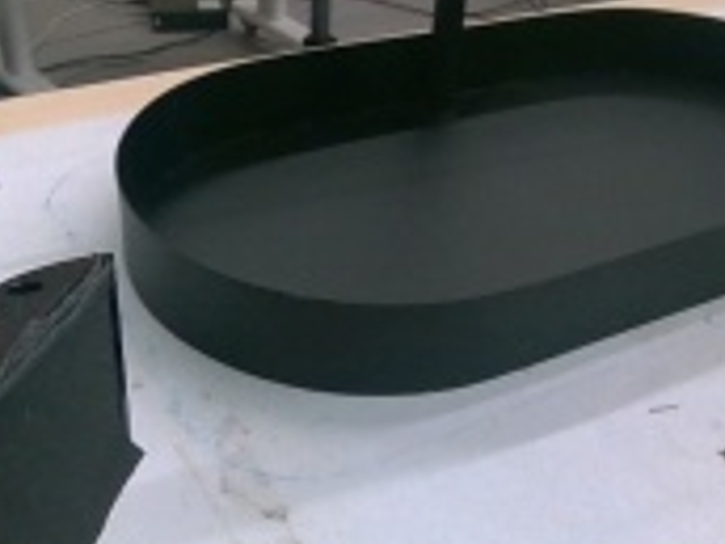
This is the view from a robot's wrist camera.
A string stretched from point (512, 132) to the tray at (524, 208) would measure 5.8 cm.
In this image, the depth of the tray at (524, 208) is roughly 32.3 cm.
From point (482, 35) to point (124, 263) it is 17.6 cm.
Measured from the camera, the closer of point (276, 444) and point (124, 263) is point (276, 444).
Straight-line distance, point (107, 221) to point (153, 377): 8.1 cm.
Along the camera's viewing axis, point (153, 377) is 24.4 cm out.
Of the two, point (482, 35) and point (385, 478), the one nearest the camera is point (385, 478).
Between point (107, 221) and point (512, 132), the one lying at greater depth is point (512, 132).
